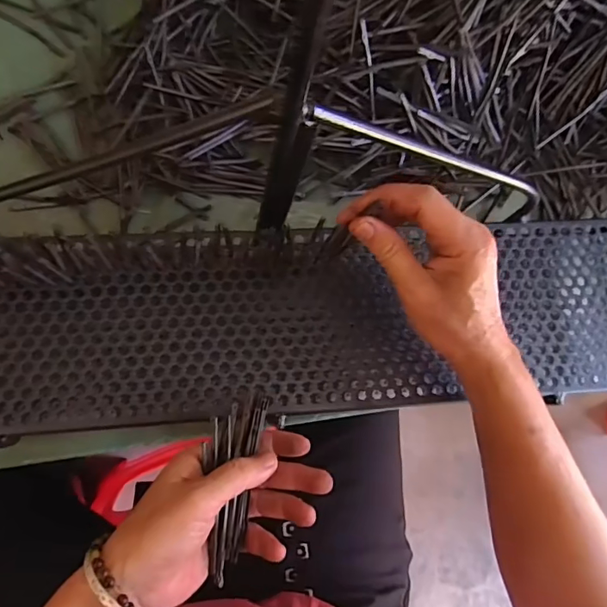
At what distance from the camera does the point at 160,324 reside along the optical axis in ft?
1.132

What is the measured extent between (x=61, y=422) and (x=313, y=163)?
1.058 feet

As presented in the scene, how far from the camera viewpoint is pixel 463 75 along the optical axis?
456 millimetres

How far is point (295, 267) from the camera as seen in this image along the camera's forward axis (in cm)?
37.6

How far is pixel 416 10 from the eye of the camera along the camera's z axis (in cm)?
46.4

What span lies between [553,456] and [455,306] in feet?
0.366

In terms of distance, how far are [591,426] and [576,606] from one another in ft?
3.399

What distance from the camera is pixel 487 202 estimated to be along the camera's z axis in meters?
0.505

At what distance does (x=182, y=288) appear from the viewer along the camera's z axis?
35.6cm

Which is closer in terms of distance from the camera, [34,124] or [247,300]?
[247,300]

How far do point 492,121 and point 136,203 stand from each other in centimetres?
34.4

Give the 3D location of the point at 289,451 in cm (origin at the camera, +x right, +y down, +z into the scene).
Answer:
(-1.0, 9.8, 31.3)

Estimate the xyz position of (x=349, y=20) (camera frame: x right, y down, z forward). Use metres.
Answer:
(0.040, -0.256, 0.469)

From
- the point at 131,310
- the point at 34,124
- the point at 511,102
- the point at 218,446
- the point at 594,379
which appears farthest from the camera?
the point at 511,102

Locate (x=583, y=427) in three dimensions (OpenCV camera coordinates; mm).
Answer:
(673, 306, 1199)

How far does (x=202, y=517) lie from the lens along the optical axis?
0.870ft

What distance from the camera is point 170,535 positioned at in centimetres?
25.6

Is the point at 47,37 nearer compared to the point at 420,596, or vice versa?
the point at 47,37

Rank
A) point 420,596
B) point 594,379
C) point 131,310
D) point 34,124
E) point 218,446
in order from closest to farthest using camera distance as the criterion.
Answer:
point 218,446, point 131,310, point 594,379, point 34,124, point 420,596

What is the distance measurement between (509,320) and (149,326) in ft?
0.928

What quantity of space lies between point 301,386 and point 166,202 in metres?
0.221

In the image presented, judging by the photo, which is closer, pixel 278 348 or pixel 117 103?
pixel 278 348

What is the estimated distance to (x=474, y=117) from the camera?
0.472 meters
